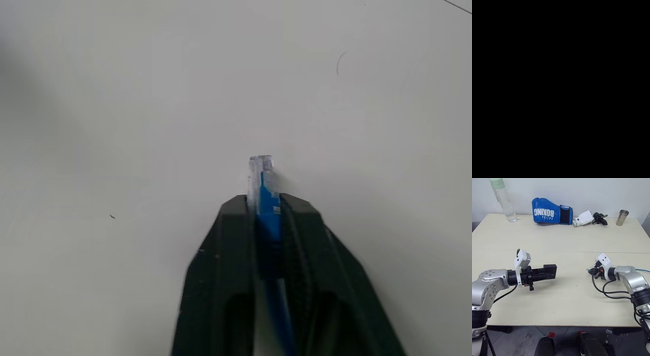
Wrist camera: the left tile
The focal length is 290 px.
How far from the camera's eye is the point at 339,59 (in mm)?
137

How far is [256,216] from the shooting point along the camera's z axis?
9.0 cm

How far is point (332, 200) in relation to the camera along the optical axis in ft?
0.35

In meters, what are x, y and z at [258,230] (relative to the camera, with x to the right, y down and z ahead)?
(0.008, 0.016, 0.088)

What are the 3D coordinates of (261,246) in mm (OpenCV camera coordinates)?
(9, 20, 86)

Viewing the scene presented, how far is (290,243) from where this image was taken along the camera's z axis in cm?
7.4

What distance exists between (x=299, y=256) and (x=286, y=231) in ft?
0.04

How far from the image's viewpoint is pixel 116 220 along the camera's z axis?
107mm

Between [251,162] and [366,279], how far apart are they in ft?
0.20

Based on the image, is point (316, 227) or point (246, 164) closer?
point (316, 227)

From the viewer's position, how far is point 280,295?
3.23 inches

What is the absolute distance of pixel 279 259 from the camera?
8.3cm

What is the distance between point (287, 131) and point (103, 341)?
0.321ft

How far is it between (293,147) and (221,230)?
0.06 meters

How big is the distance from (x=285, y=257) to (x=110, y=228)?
6.5cm

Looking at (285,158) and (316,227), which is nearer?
(316,227)

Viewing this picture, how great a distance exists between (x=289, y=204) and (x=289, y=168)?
0.110 feet

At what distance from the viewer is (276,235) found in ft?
0.28

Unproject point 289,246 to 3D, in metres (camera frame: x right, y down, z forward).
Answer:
(0.015, 0.018, 0.074)
